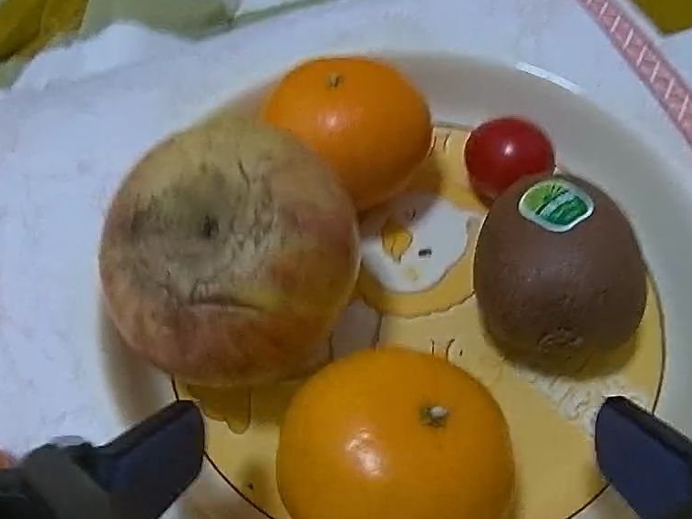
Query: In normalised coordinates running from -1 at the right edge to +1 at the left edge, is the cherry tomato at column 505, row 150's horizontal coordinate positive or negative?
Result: Negative
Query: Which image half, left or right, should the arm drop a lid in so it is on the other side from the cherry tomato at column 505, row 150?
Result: Left
